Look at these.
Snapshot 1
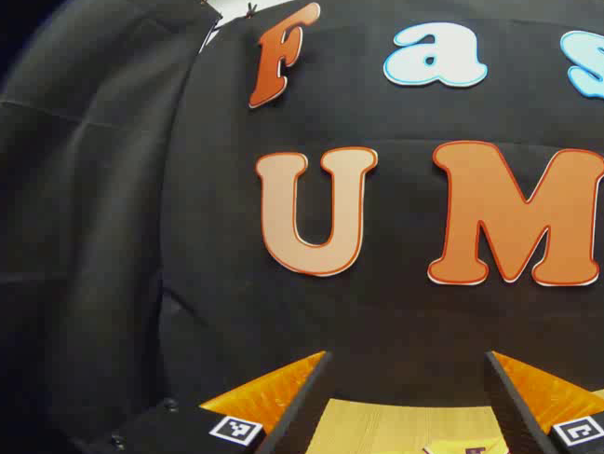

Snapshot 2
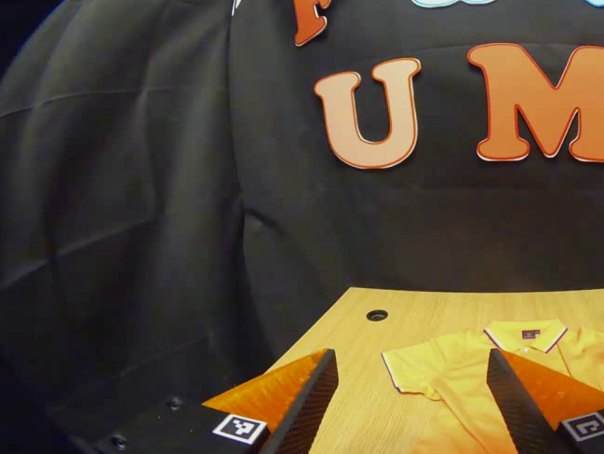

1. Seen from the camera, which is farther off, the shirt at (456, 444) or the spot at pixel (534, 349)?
The spot at pixel (534, 349).
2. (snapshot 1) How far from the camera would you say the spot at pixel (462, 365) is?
0.545m.
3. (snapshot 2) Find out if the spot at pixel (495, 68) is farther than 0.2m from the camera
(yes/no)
Yes.
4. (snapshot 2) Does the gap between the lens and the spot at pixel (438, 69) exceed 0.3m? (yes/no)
Yes.
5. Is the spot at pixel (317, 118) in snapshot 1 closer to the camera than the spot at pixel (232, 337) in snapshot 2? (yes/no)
Yes.
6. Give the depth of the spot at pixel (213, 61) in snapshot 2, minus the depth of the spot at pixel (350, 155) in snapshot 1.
0.229m.
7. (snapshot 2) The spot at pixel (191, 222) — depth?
0.833m.
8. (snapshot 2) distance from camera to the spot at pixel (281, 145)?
0.896m.
